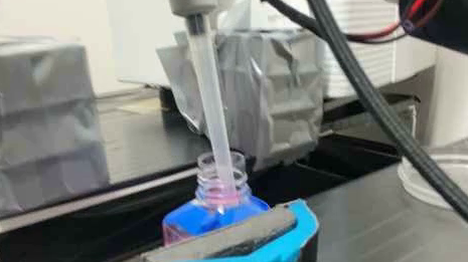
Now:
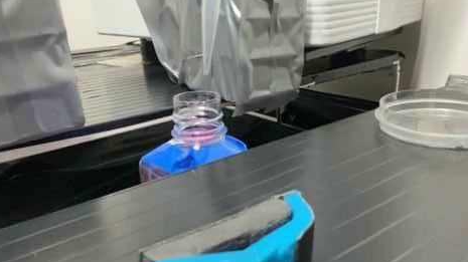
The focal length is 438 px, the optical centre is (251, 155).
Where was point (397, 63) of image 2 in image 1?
[412, 108]
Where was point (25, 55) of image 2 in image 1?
[55, 120]
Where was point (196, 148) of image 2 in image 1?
[221, 211]
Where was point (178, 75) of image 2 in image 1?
[198, 126]
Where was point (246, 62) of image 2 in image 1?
[266, 118]
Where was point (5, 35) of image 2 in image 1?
[37, 102]
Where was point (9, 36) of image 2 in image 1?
[40, 103]
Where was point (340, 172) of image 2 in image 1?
[368, 240]
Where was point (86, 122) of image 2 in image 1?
[111, 180]
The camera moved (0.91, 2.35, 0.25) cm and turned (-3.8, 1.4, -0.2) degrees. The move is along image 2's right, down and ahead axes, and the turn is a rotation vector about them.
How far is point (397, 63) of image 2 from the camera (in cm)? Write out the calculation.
Same point in image 1: (412, 108)
Lens distortion: small
With the camera's turn undone = (412, 108) rotated by (3.8, -1.4, 0.2) degrees = (402, 79)
Shift in y = 79 - 63 = 16 px
Pixels from centre = 79 - 155 = -76 px
Depth = (focal length * move down - pixels from centre * move ahead) / shift = (438 * 2.35 - (-76) * 0.25) / 16 = (1029.3 - (-19)) / 16 = 1048.3 / 16 = 65.5 cm
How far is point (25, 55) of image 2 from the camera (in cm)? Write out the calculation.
Same point in image 1: (55, 120)
Lens distortion: small
With the camera's turn undone = (55, 120) rotated by (3.8, -1.4, 0.2) degrees = (41, 89)
Shift in y = 89 - 55 = 34 px
Pixels from centre = 89 - 155 = -66 px
Depth = (focal length * move down - pixels from centre * move ahead) / shift = (438 * 2.35 - (-66) * 0.25) / 34 = (1029.3 - (-16.5)) / 34 = 1045.8 / 34 = 30.8 cm
